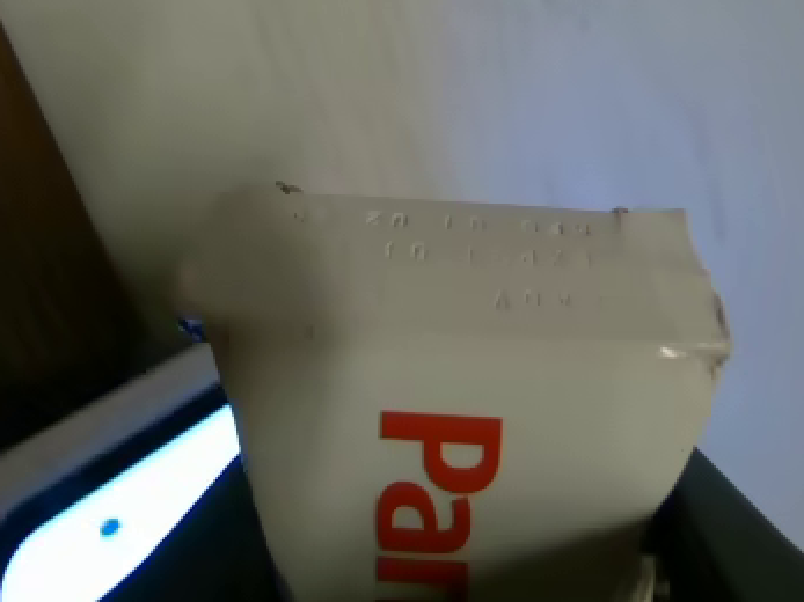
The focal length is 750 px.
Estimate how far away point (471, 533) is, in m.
0.070
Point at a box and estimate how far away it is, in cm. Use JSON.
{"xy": [452, 413], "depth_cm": 6.4}
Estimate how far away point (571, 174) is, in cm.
16.8
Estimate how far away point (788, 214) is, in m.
0.160
